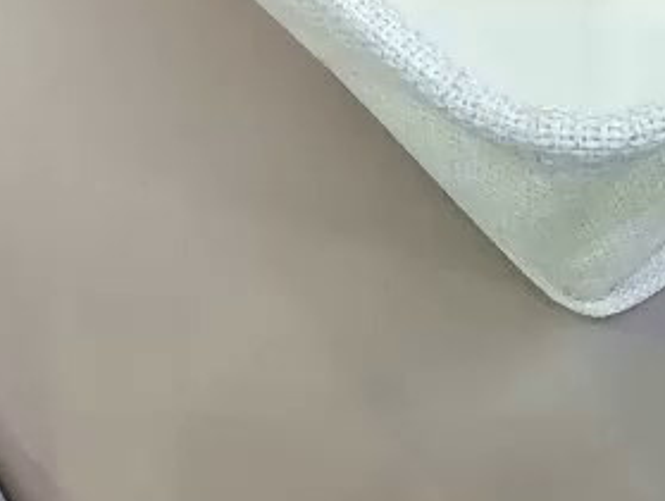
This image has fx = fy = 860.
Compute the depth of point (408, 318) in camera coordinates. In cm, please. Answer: 25.2 cm.
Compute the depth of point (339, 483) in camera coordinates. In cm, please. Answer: 25.0 cm.
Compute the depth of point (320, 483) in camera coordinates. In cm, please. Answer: 25.2 cm.
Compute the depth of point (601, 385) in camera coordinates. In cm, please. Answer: 23.2 cm.
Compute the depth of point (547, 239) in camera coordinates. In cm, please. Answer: 18.1 cm.
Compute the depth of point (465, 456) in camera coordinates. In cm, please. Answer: 24.0 cm.
